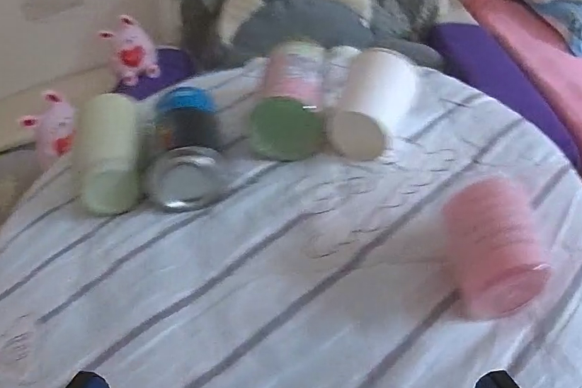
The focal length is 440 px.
Were both items moved onto the same ray from the camera without changing their distances, which would be the occluded one, the pink cup at (501, 267) or the white paper cup at (379, 91)? the white paper cup
To set a sponge in the same half of the image as the white paper cup at (379, 91), should the robot put it in the right or left half? right
If you stood beside the camera facing the same way as the lens, which side is the pink cup at (501, 267) on, left or right? right
Does nudging the pink cup at (501, 267) toward the left edge of the picture mean closing in on the white paper cup at (379, 91) sideways? yes
A graduated filter darkens the photo progressively toward its top edge. Which of the pink cup at (501, 267) or the white paper cup at (379, 91) gets darkened more? the white paper cup
Would the white paper cup at (379, 91) need a longer hook than the pink cup at (501, 267) to pull it in to the camera? yes
